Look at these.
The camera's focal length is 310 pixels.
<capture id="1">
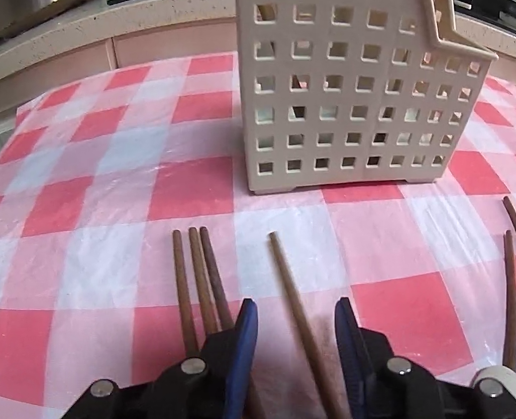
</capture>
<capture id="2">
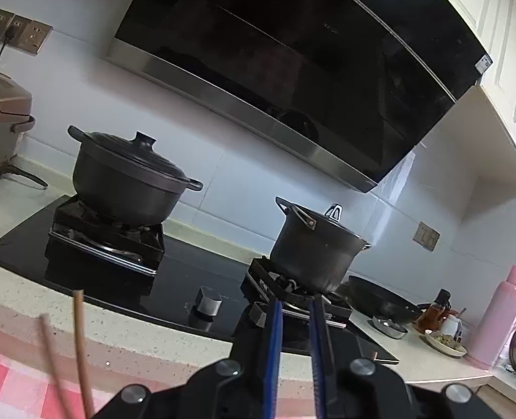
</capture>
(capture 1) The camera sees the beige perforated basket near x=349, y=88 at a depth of fifteen centimetres.
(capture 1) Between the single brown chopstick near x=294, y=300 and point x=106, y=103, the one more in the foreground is the single brown chopstick near x=294, y=300.
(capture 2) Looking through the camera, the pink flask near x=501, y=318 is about seventy-eight centimetres away.
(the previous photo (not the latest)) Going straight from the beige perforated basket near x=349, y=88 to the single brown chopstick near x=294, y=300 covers eleven centimetres.
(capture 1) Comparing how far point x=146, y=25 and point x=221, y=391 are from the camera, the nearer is point x=221, y=391.
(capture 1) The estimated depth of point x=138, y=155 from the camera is twenty-four centimetres.
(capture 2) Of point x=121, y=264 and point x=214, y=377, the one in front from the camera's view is point x=214, y=377.
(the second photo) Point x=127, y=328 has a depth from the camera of thirty-four centimetres.
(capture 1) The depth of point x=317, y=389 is twelve centimetres.
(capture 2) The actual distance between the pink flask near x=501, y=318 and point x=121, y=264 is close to one hundred fourteen centimetres.
